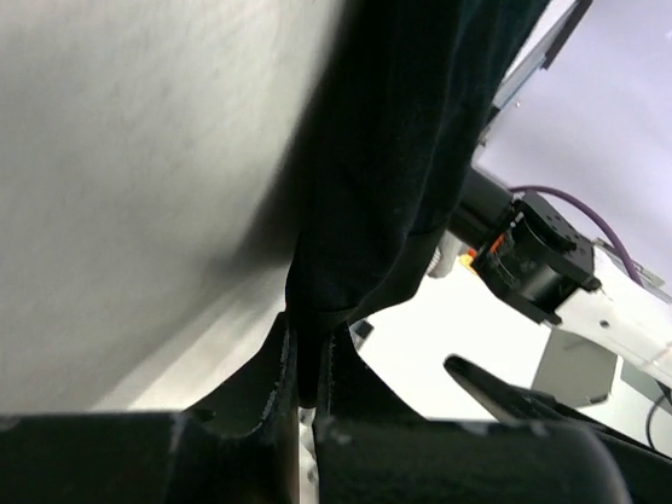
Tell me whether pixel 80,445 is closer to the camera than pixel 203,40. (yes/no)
yes
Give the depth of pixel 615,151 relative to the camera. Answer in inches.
25.5 in
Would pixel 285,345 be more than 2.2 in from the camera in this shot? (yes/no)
yes
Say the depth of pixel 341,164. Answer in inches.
4.7 in
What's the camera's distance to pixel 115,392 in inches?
4.6 in
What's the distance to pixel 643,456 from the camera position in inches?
5.8 in
